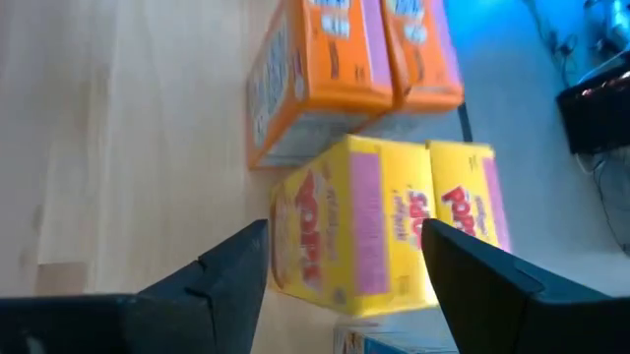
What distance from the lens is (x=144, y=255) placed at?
19.7cm

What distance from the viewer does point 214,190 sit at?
224 millimetres

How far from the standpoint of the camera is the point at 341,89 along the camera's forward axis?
0.14 meters

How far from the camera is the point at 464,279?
80 mm

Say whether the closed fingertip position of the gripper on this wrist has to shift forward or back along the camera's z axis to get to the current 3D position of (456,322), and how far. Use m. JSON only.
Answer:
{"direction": "back", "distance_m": 0.025}

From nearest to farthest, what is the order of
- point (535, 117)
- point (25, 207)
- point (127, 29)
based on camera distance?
point (127, 29) → point (25, 207) → point (535, 117)

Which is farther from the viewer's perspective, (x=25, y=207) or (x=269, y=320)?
(x=25, y=207)

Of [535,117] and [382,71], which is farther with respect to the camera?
[535,117]

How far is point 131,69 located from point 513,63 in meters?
2.52

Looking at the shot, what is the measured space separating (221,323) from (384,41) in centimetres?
13.7

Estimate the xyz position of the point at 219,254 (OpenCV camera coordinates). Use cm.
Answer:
(-2.4, 1.8, 7.6)

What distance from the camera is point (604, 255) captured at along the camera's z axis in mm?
2038

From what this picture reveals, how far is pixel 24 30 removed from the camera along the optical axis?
1.080 ft

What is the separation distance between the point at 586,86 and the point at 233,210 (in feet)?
8.80

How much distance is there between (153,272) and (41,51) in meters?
0.30

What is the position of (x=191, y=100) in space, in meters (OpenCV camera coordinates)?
(-0.095, -0.057, 0.233)

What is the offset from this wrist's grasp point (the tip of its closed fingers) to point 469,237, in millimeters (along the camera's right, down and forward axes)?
(30, -2, -22)

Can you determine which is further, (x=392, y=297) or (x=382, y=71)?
(x=382, y=71)

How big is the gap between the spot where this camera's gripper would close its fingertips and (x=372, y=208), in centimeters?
2.0

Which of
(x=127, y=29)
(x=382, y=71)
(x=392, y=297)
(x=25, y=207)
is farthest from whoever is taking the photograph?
(x=25, y=207)

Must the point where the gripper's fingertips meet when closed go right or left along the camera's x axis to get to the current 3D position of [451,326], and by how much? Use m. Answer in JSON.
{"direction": "right", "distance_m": 0.026}

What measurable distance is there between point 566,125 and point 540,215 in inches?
30.47

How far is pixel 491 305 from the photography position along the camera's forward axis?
69 millimetres

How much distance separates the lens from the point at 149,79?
0.23 meters

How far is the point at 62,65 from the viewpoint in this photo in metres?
0.34

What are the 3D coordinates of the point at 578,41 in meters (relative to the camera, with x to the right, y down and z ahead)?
(2.049, -1.082, 2.499)

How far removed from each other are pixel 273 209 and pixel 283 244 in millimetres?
40
